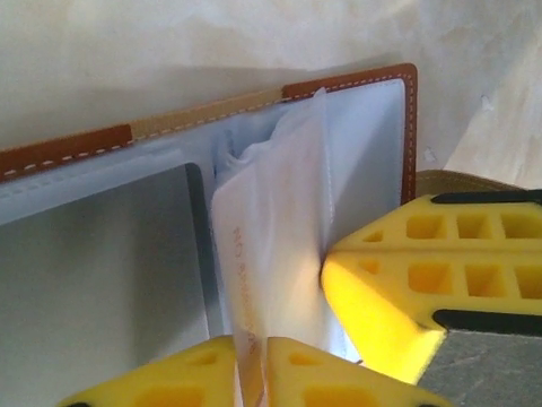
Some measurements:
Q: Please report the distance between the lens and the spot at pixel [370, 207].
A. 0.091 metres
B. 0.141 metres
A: B
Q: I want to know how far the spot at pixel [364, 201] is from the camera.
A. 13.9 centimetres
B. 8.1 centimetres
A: A
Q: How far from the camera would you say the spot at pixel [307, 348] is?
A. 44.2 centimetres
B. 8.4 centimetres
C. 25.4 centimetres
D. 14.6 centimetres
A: B
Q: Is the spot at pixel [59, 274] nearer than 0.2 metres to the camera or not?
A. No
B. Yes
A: B
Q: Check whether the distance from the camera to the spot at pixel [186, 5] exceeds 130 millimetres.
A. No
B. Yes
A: A
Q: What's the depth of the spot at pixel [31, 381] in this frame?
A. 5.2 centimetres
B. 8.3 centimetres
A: B
